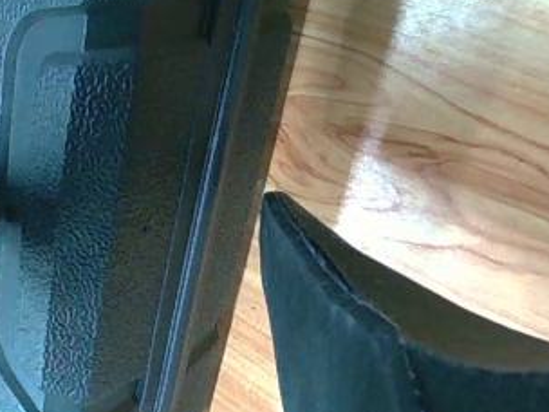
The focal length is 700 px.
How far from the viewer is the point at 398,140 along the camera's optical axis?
0.532 ft

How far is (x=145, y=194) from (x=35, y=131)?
24 mm

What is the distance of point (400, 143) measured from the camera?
16.2cm

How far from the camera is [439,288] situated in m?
0.169

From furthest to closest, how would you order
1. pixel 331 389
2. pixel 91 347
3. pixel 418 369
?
pixel 91 347
pixel 331 389
pixel 418 369

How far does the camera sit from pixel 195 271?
16.1cm

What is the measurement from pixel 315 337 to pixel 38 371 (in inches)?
2.92

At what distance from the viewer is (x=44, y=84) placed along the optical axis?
0.120m

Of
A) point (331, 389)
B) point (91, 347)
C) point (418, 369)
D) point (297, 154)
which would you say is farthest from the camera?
point (297, 154)

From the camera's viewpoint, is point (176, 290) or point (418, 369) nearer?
point (418, 369)

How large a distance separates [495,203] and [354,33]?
0.047 metres

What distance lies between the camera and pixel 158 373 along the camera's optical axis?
0.565 ft

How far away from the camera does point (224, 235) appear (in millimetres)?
168

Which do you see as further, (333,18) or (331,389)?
(333,18)

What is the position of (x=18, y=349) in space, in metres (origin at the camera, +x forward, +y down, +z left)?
(0.153, 0.032, 0.056)

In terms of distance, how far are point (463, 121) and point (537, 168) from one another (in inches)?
0.65

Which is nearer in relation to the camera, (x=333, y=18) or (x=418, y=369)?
(x=418, y=369)

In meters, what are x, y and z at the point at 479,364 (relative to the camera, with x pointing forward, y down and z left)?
(0.065, 0.013, -0.017)

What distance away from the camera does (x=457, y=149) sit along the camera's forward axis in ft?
0.512

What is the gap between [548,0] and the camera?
137 millimetres

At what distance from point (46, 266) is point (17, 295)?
0.049ft

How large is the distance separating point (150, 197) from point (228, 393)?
9.9cm

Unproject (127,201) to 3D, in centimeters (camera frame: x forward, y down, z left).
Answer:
(13.2, -0.1, 2.8)
